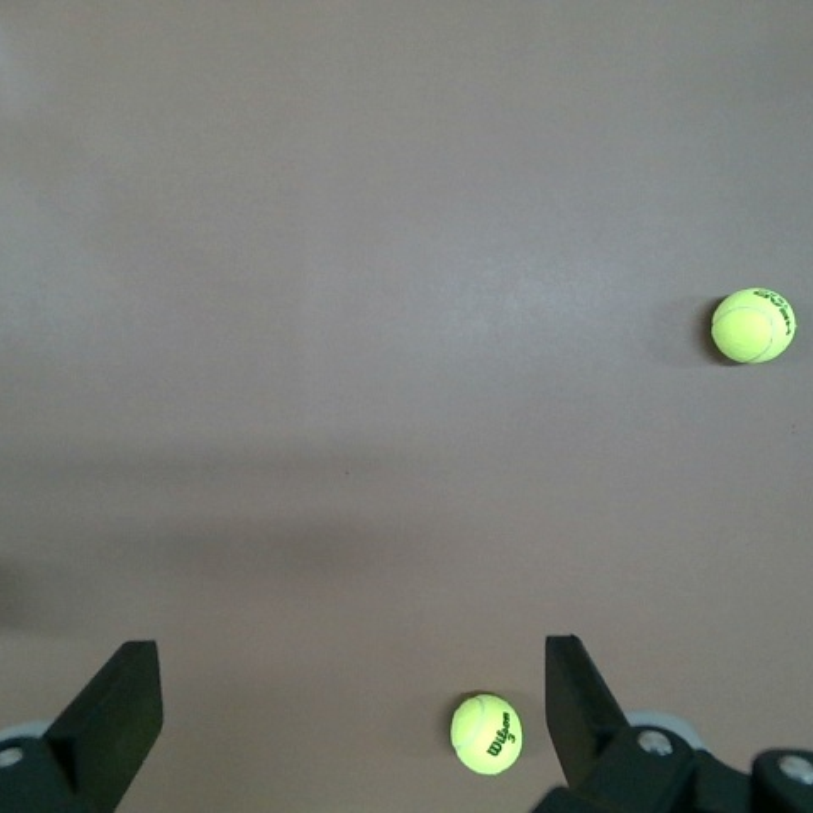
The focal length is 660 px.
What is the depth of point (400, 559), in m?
0.649
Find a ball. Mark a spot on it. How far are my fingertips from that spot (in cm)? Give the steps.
Where the fingertips would meet: pixel (353, 647), depth ≈ 16.4 cm
Ball: pixel (485, 732), depth ≈ 60.2 cm
Ahead = object depth − fingertip depth = 60.2 − 16.4 = 43.8 cm
Right of the fingertips ≈ 9.2 cm
Down from the fingertips ≈ 23.9 cm
Straight-line distance = √(ahead² + right² + down²) = √(43.8² + 9.2² + 23.9²) = 50.7 cm
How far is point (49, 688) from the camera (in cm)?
67.4
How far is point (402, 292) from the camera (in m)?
0.626
